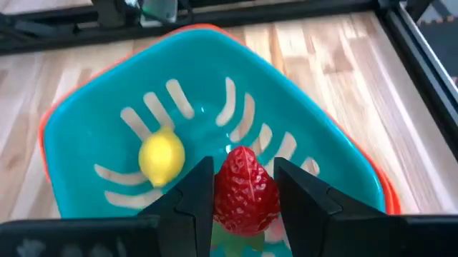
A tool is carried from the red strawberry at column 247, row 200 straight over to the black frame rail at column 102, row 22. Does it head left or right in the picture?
left
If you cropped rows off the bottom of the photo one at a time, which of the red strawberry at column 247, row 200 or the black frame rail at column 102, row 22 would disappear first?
the red strawberry
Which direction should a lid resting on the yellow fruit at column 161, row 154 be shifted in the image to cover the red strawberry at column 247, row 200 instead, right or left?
right
